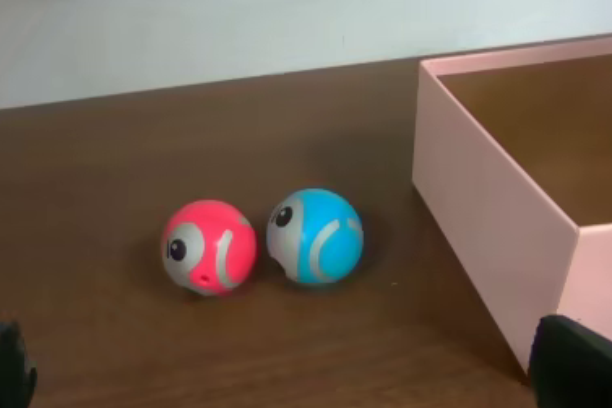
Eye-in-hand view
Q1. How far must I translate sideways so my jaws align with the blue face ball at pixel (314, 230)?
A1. Roughly 1.6 cm right for the blue face ball at pixel (314, 230).

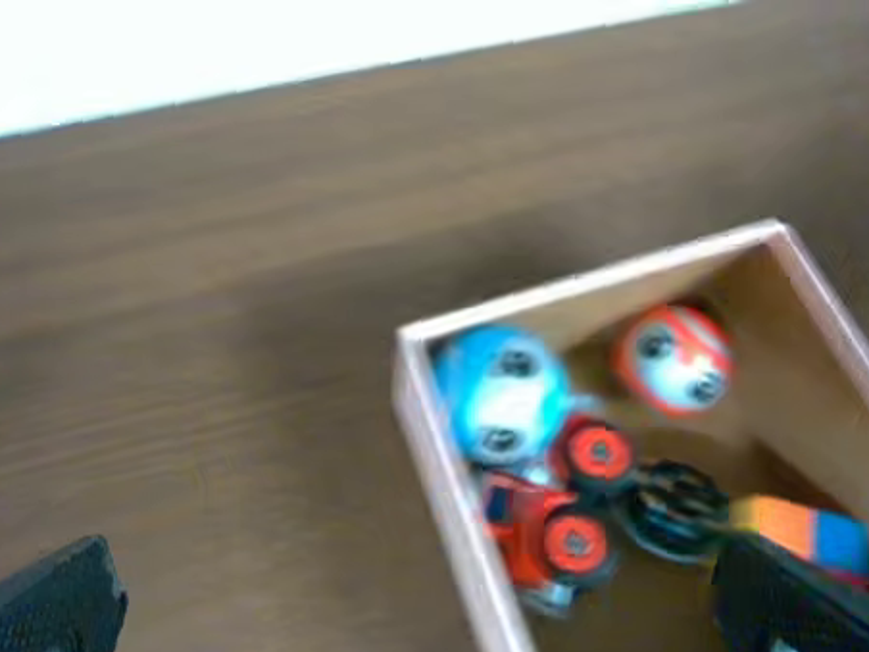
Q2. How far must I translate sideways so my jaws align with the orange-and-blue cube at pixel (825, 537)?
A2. Roughly 18.7 cm right for the orange-and-blue cube at pixel (825, 537).

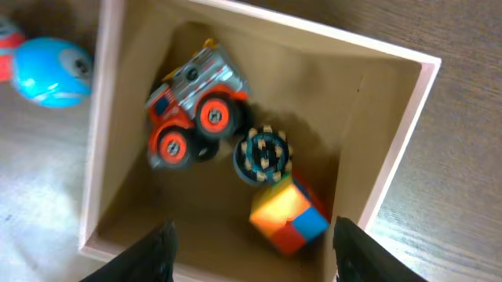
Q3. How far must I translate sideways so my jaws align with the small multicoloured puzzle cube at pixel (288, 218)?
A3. Roughly 3.3 cm right for the small multicoloured puzzle cube at pixel (288, 218).

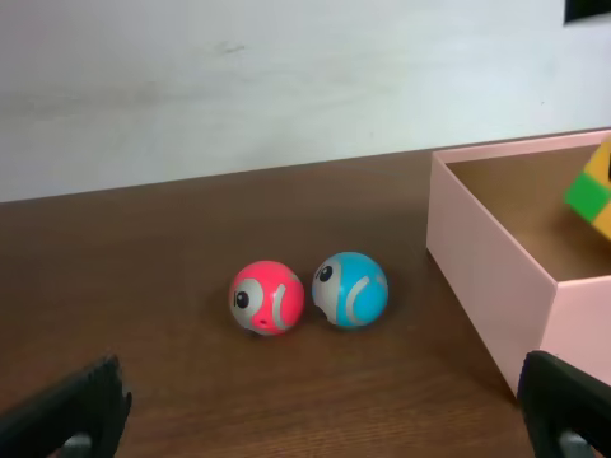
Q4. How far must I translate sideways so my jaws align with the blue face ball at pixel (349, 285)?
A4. Roughly 1.6 cm right for the blue face ball at pixel (349, 285).

